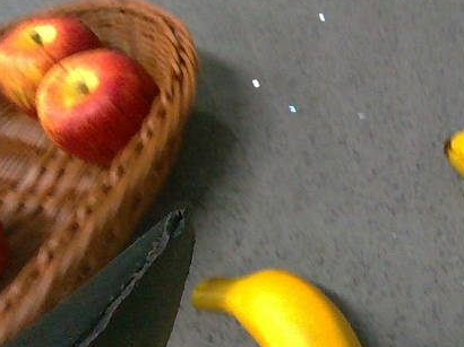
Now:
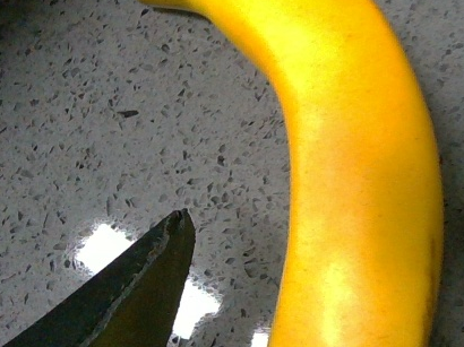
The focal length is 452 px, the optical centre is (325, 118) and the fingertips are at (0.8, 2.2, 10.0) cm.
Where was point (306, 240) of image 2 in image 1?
out of view
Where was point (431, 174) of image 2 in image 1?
out of view
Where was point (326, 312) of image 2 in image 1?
out of view
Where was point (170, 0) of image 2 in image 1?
[213, 307]
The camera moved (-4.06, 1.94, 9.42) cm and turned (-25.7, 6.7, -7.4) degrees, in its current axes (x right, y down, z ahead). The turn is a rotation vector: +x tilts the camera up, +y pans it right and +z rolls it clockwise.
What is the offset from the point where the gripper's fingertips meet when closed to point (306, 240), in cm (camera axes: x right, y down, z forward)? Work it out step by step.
Same point in image 1: out of view, so can't triangulate
Estimated depth ≈ 9.6 cm
Right of the camera = (x − centre x) × depth / focal length = (306 − 325) × 9.6 / 452 = -0.4 cm
Down from the camera = (y − centre y) × depth / focal length = (240 − 118) × 9.6 / 452 = 2.6 cm
From the fingertips = (right, down, depth) − fingertips = (-0.4, 2.6, 9.6) − (0.8, 2.2, 10.0) = (-1.2, 0.4, -0.4) cm
Would closing now pinch that exact spot? yes
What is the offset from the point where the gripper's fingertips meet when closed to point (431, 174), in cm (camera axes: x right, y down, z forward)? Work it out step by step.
Same point in image 1: out of view, so can't triangulate
Estimated depth ≈ 10.1 cm
Right of the camera = (x − centre x) × depth / focal length = (431 − 325) × 10.1 / 452 = 2.4 cm
Down from the camera = (y − centre y) × depth / focal length = (174 − 118) × 10.1 / 452 = 1.3 cm
From the fingertips = (right, down, depth) − fingertips = (2.4, 1.3, 10.1) − (0.8, 2.2, 10.0) = (1.6, -0.9, 0.1) cm
Would closing now pinch that exact spot? maybe
